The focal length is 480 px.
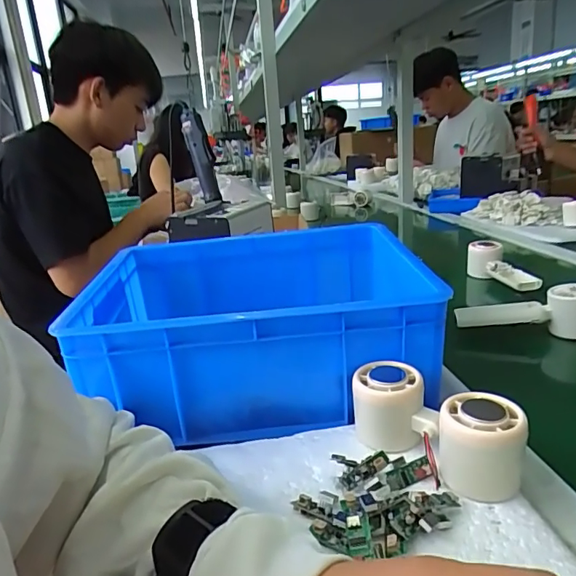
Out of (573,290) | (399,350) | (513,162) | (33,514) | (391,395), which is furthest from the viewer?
(513,162)

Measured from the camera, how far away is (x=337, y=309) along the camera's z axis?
15.45 inches

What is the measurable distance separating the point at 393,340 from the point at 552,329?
0.298 meters

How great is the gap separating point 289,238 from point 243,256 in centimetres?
6.4

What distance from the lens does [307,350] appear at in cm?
41.2

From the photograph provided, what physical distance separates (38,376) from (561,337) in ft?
1.887

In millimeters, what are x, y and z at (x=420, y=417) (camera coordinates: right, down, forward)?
(102, 100, 373)

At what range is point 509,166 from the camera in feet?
4.419

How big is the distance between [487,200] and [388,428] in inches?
42.75

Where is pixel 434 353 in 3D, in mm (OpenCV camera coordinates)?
(128, 57, 423)

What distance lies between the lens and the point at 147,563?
0.845ft

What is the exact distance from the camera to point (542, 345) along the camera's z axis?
59.4 cm

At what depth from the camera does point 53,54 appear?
3.226 feet

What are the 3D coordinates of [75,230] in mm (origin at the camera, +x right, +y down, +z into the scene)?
(-422, -113, 957)

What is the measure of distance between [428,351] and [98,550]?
0.946ft

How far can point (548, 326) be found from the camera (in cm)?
59.1

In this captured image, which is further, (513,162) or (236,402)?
(513,162)

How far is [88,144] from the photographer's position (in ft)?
3.618

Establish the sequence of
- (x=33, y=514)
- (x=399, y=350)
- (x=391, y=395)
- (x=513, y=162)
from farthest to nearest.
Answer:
(x=513, y=162) > (x=399, y=350) > (x=391, y=395) > (x=33, y=514)

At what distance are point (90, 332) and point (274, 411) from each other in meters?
0.175

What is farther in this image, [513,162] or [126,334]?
[513,162]

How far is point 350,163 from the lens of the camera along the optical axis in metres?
2.396

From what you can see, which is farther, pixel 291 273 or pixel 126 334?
pixel 291 273
